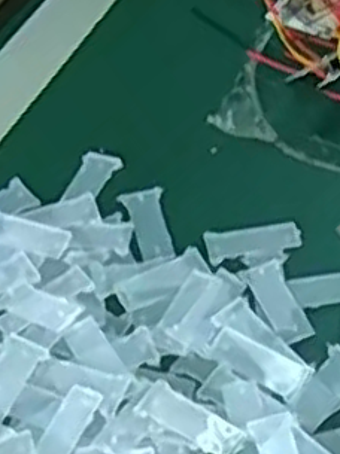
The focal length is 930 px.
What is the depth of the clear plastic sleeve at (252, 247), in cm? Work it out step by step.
Opposite edges: (206, 251), (301, 240)
True span ≈ 5.0 cm
Span in the image = sqrt((301 - 206)^2 + (251 - 240)^2) = 96 px
Distance from the camera = focal length * true span / span in the image = 930 * 5.0 / 96 = 48.4 cm
